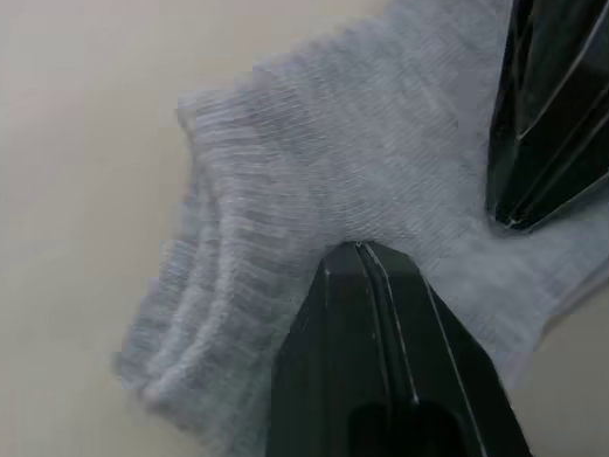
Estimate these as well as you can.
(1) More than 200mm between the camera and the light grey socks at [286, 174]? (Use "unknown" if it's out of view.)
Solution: no
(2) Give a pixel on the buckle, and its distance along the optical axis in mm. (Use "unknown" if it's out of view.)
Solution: unknown
